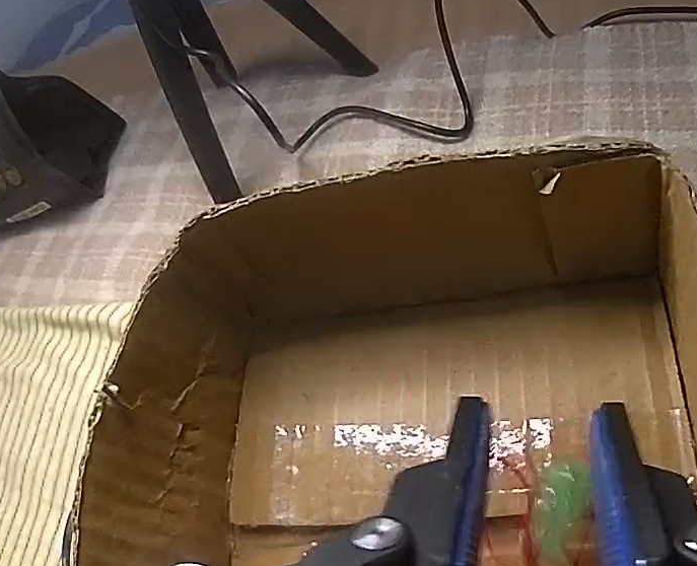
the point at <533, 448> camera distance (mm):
176
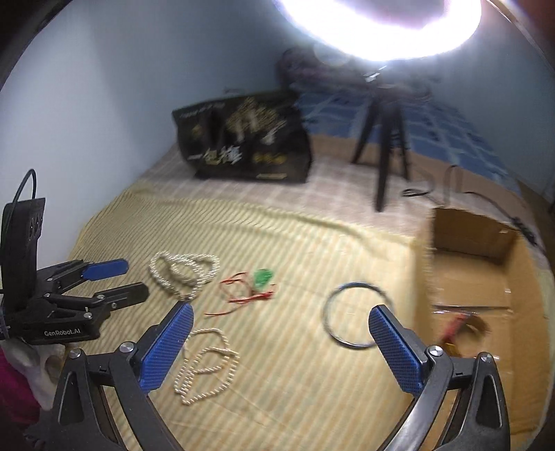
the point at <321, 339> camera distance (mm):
179
